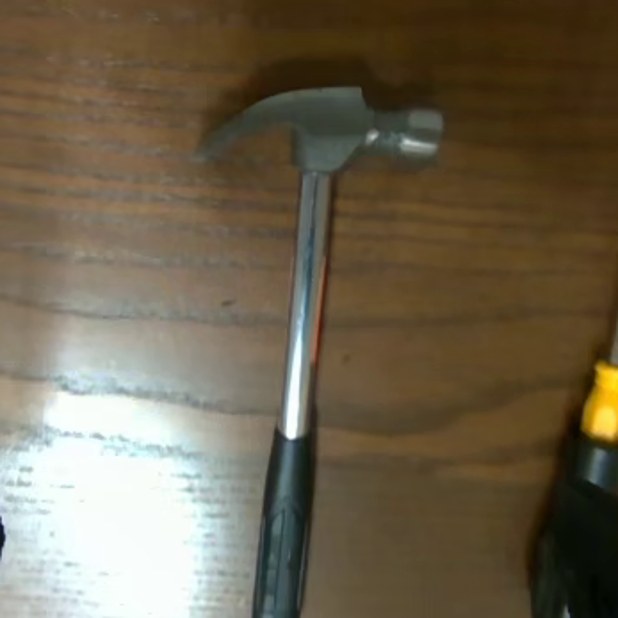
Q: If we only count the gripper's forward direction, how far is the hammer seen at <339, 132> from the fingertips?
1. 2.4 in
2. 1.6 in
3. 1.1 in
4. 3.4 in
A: 4.
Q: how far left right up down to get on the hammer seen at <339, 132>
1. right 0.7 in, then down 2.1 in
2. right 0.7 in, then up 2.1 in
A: 2.
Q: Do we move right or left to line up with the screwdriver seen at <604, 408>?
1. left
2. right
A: 2.
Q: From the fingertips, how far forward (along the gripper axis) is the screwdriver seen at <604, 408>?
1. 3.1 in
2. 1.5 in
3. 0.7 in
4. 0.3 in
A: 1.
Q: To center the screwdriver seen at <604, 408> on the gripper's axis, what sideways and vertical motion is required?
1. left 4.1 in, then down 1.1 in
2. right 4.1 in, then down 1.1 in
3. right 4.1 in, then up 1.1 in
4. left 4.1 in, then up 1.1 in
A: 2.
